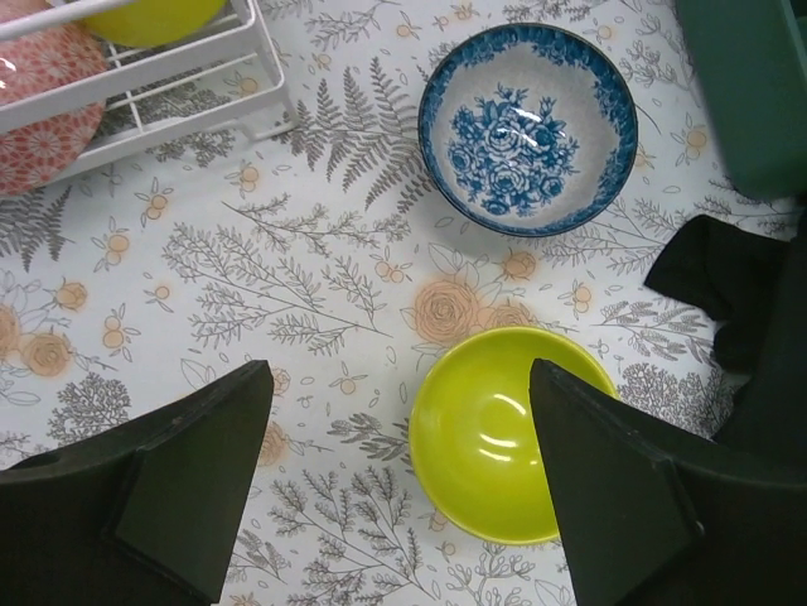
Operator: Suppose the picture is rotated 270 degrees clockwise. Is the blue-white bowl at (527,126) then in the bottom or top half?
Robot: top
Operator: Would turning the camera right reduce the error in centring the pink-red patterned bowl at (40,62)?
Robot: no
